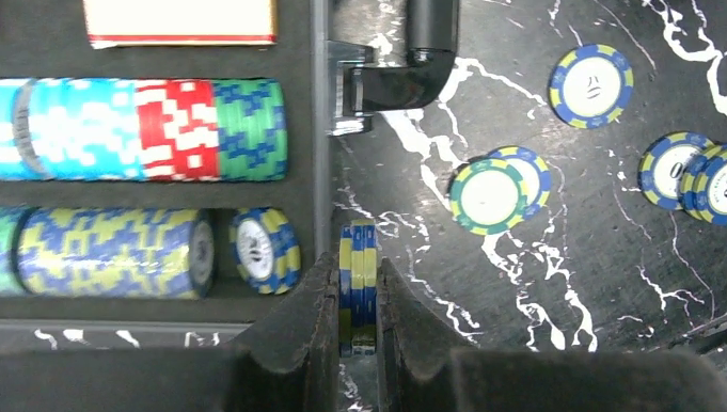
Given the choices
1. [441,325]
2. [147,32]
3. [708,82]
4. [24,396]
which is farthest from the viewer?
[708,82]

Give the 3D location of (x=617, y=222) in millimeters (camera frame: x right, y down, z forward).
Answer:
(134, 9, 242)

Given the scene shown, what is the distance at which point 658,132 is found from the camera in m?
0.23

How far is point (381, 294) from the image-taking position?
0.11m

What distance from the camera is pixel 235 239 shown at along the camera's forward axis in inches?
8.00

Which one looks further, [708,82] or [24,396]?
[708,82]

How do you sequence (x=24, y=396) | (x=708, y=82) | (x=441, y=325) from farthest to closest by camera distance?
(x=708, y=82) → (x=441, y=325) → (x=24, y=396)

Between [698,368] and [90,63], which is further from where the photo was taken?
[90,63]

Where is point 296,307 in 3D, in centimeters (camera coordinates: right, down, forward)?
(-1.4, 2.1, 9.6)

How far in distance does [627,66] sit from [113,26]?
22.3 centimetres

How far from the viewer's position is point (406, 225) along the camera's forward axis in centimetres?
24.4

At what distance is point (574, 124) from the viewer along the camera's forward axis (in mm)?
227

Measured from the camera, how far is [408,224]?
24.4 centimetres

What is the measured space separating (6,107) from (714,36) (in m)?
0.31

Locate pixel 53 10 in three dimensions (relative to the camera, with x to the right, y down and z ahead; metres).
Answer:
(-0.115, -0.072, 0.170)

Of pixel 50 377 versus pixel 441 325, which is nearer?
pixel 50 377

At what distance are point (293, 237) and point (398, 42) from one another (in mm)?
107

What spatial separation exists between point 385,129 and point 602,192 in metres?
0.12

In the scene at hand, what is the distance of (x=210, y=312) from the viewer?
20.1 centimetres

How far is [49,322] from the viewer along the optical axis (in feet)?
0.66

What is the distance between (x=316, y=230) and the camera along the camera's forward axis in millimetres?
190

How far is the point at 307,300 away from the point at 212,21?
0.11 meters

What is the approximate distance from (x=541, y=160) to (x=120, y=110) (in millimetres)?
191
